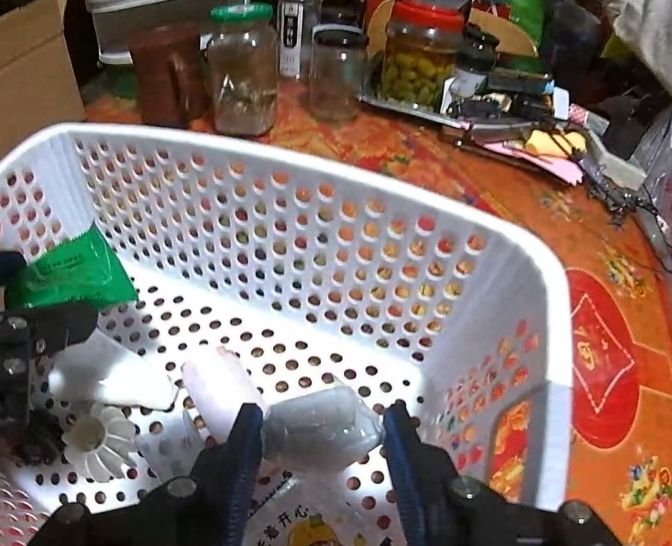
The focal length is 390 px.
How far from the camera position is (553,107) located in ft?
1.457

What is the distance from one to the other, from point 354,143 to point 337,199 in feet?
0.868

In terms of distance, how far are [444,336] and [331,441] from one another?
116 mm

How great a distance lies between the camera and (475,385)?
6.56 inches

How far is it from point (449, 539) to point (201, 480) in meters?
0.056

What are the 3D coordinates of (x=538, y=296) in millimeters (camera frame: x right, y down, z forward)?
(80, 7, 136)

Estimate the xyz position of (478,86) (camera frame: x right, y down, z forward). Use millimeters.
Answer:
(198, -263, 463)

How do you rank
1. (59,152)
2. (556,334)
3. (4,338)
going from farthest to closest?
(59,152), (556,334), (4,338)

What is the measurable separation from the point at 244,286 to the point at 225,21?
0.265m

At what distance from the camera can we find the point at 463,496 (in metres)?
0.068

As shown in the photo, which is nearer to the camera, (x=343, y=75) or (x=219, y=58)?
(x=219, y=58)

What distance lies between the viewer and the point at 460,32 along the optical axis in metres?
0.386

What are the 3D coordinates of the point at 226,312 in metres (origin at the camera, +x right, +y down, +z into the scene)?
(-0.072, 0.025, 0.246)

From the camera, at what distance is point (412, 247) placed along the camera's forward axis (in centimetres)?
17.7

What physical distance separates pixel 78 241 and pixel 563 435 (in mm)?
227

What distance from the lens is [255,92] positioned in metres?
0.366

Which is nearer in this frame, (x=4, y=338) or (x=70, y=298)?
(x=4, y=338)

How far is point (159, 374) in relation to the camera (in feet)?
0.674

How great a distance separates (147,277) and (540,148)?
0.434 meters

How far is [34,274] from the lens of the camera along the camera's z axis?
147mm

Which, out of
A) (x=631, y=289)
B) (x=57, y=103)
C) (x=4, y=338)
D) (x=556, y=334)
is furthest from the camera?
(x=57, y=103)

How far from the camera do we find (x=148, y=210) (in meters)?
0.226

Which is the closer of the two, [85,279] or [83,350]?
[85,279]
